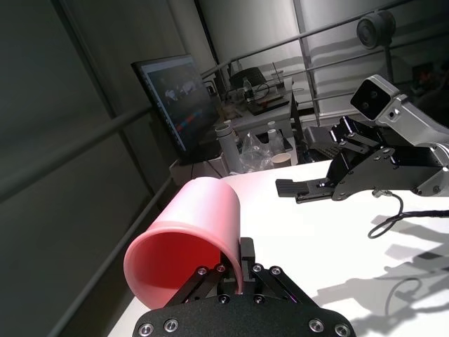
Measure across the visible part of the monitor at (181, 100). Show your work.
Physical size ≈ 36.9 cm
Opposite edges: (160, 59), (201, 137)
Apparent size = √((201 - 160)² + (137 - 59)²) = 88 px
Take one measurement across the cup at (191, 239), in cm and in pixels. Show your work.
Physical size ≈ 6.7 cm
Opposite edges: (126, 252), (239, 231)
Apparent size = √((239 - 126)² + (252 - 231)²) = 115 px
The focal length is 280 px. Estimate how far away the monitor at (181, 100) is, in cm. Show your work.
Depth = focal length × physical size / apparent size = 280 × 36.9 / 88 = 117.4 cm
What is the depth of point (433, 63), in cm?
260.4
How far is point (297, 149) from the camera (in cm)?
137.1
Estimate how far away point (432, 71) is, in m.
2.525
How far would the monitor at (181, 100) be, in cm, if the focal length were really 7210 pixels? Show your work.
Depth = focal length × physical size / apparent size = 7210 × 36.9 / 88 = 3023.3 cm
